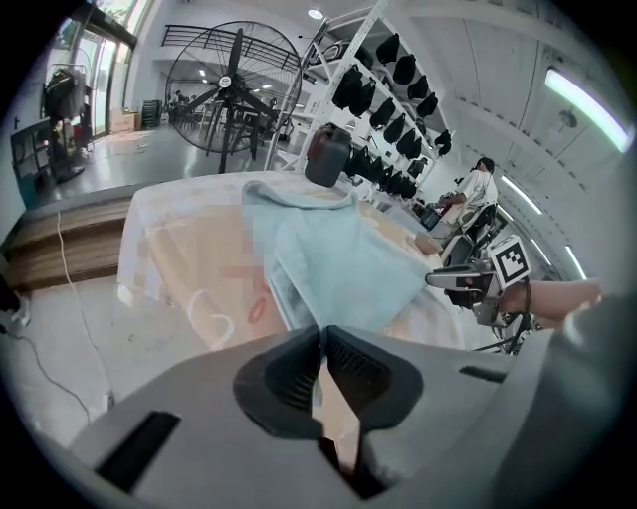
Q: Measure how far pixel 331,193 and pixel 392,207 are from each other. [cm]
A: 141.7
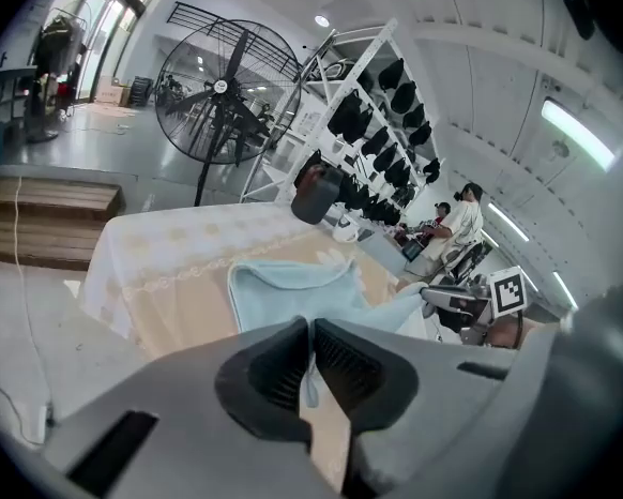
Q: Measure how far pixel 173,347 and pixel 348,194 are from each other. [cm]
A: 124.6
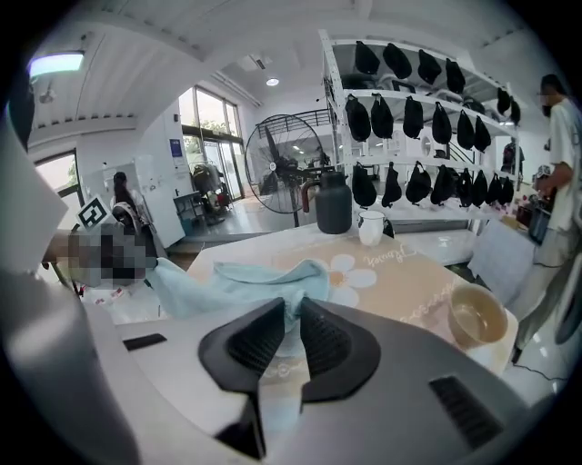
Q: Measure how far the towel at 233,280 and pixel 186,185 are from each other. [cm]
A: 370.1
